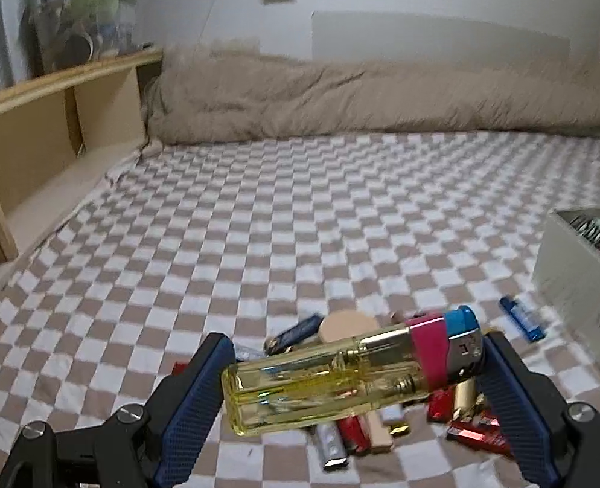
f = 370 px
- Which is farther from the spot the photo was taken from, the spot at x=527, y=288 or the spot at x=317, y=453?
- The spot at x=527, y=288
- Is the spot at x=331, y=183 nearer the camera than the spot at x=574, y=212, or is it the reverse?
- The spot at x=574, y=212
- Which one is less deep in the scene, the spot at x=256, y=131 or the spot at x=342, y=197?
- The spot at x=342, y=197
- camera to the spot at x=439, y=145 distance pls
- Roughly 100.4 cm
